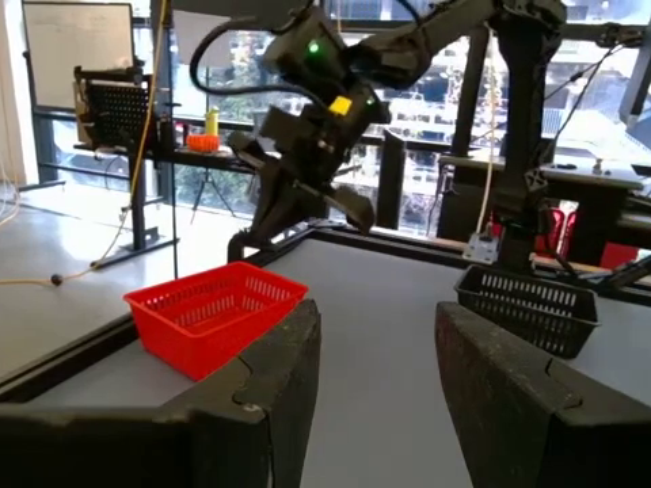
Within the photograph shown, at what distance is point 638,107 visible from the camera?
0.884 metres

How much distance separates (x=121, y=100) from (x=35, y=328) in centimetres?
117.6

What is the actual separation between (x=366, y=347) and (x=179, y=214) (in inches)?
132.42

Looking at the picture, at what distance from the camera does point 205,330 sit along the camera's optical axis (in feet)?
1.566

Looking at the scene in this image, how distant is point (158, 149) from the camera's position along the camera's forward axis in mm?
2307

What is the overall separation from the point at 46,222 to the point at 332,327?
378.8cm

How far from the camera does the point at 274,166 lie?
45.5cm

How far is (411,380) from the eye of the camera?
418mm

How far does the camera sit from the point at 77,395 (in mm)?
365

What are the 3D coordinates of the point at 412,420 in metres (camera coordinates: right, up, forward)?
(0.073, -0.148, 0.363)

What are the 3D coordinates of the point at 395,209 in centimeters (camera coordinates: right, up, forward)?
(40.8, 20.2, 257.2)

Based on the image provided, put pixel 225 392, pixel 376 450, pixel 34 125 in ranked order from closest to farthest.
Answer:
1. pixel 225 392
2. pixel 376 450
3. pixel 34 125

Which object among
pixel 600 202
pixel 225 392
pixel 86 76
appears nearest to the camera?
pixel 225 392

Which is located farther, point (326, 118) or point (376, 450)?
point (326, 118)

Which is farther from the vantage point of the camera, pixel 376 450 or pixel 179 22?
pixel 179 22

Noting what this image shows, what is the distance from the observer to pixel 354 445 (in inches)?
13.03

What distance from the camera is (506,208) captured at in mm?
686

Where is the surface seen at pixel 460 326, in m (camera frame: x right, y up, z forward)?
(0.028, -0.017, 0.090)

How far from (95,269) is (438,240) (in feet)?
8.373

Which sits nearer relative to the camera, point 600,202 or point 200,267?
point 600,202

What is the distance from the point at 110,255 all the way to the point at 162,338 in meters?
2.894

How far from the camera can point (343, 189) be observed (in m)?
0.431

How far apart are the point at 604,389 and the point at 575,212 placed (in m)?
1.101
